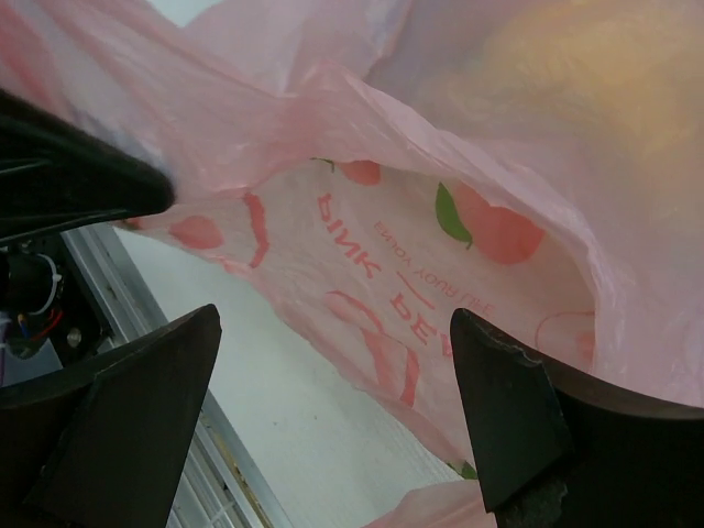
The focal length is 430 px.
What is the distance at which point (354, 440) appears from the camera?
32.1 centimetres

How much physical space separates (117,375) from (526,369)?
0.086 meters

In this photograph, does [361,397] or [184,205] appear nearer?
[184,205]

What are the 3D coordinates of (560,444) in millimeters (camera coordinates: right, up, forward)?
(36, -31, 75)

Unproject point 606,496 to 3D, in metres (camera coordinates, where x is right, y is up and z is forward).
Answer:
(0.039, -0.035, 0.065)

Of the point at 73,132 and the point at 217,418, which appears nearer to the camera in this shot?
the point at 73,132

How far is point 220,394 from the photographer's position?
1.228 ft

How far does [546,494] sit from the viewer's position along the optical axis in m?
0.080

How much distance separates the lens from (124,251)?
45.1 centimetres

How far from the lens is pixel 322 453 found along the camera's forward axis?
1.079ft

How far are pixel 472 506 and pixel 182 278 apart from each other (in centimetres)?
31.0

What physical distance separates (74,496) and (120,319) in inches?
16.27

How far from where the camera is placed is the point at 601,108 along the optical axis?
0.246m

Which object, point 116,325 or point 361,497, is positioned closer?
point 361,497

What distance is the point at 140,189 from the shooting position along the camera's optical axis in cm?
14.5

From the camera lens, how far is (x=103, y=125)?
0.143 meters

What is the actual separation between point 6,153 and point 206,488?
32.3cm

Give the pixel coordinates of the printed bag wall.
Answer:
[440,243]
